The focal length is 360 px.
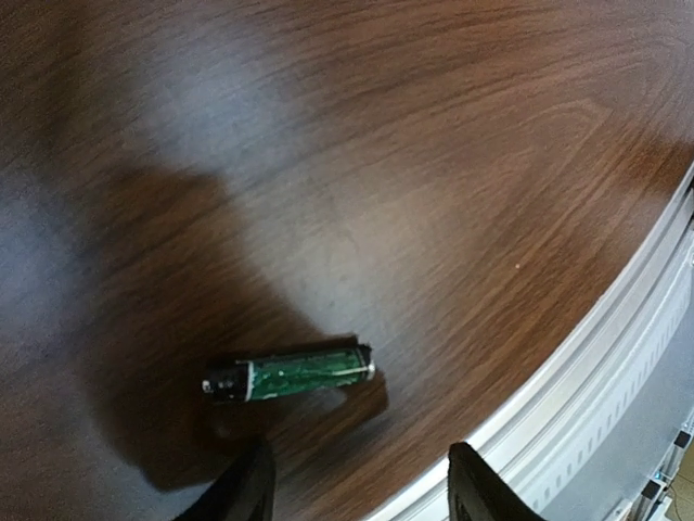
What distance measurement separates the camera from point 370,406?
0.106 meters

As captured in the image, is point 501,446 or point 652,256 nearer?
point 501,446

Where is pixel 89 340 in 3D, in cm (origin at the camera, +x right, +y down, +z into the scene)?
(-6.2, 1.6, 6.9)

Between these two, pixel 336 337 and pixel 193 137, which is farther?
pixel 336 337

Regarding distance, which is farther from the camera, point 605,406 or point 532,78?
point 605,406

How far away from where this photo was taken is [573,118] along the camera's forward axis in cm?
12.1

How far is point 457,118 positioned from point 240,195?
0.065 m

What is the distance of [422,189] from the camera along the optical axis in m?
0.097

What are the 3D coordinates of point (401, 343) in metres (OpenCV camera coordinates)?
(0.013, 0.021, 0.105)

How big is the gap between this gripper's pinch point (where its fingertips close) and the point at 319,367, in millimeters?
30

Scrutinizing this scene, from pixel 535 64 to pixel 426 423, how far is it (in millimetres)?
134

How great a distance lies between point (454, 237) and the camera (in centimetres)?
10.6

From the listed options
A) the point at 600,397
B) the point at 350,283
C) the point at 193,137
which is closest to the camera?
the point at 193,137

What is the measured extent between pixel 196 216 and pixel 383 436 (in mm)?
87

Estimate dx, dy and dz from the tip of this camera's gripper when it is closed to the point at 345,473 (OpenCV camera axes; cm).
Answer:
(-0.5, 1.4, 1.5)

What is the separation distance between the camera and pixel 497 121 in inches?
4.09

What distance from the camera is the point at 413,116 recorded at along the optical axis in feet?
0.300

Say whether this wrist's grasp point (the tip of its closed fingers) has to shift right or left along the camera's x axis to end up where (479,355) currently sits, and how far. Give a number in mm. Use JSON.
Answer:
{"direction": "right", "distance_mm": 43}

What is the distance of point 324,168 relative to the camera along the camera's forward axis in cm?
8.5

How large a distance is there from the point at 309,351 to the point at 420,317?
1.35 inches

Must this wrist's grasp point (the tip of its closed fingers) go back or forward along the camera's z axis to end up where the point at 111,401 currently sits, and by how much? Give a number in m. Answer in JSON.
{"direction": "back", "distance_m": 0.020}

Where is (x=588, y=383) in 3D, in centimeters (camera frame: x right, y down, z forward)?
(12.9, 6.3, 16.9)

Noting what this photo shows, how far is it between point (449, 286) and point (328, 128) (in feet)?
0.191

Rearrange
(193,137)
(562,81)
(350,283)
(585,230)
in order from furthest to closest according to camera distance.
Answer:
1. (585,230)
2. (562,81)
3. (350,283)
4. (193,137)

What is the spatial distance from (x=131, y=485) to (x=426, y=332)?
10.0cm

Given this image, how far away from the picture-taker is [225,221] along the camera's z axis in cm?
7.8

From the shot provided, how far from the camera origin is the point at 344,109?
83 millimetres
